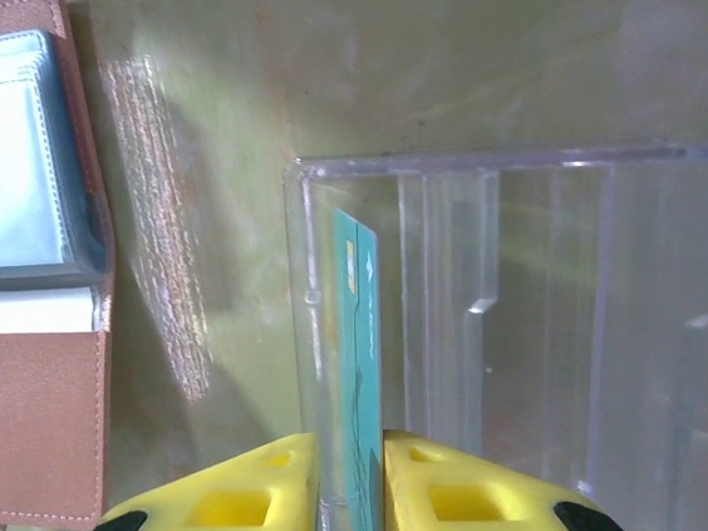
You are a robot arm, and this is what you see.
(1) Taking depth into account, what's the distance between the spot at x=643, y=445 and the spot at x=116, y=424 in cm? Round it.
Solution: around 16 cm
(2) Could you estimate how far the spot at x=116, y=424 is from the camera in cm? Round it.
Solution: around 17 cm
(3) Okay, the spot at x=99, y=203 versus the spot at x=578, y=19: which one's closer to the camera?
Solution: the spot at x=578, y=19
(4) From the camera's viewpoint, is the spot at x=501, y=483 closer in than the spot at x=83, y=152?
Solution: yep
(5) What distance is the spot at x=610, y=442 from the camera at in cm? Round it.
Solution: around 14 cm
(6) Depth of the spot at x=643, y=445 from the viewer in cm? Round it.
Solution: around 13 cm
